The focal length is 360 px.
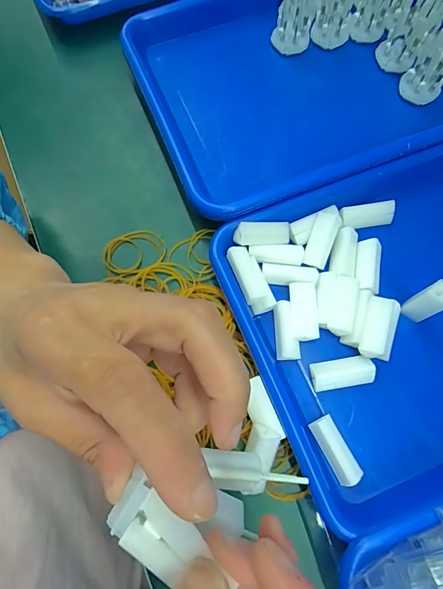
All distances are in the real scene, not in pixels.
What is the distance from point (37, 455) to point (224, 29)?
1.414 ft

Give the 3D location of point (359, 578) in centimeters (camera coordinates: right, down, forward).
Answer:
(8.1, 16.7, 21.4)

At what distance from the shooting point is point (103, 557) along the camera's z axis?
9.91 inches

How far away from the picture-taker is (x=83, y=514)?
0.240 m

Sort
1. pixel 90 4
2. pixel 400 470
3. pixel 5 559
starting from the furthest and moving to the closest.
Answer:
pixel 90 4 → pixel 400 470 → pixel 5 559

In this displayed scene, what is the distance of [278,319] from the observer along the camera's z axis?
287 millimetres

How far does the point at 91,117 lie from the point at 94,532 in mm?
372

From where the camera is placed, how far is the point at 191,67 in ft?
1.292

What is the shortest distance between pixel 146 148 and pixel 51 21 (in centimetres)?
19.7

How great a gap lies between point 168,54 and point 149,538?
1.433ft

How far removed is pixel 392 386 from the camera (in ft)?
0.996

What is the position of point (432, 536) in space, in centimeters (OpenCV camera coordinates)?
(12.9, 14.9, 22.3)

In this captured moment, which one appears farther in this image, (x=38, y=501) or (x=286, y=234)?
(x=286, y=234)

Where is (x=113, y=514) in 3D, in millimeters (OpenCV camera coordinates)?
(-41, 83, 138)

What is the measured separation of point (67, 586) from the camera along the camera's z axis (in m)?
0.202

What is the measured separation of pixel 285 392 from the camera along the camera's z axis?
280 millimetres

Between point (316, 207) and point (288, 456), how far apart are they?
0.201m

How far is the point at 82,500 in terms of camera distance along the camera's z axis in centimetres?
24.3

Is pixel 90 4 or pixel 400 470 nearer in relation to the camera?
pixel 400 470

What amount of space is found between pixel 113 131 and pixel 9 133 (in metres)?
0.104

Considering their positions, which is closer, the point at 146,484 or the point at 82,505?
the point at 146,484

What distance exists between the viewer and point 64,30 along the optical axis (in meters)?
0.411

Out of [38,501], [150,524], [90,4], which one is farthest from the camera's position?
[90,4]
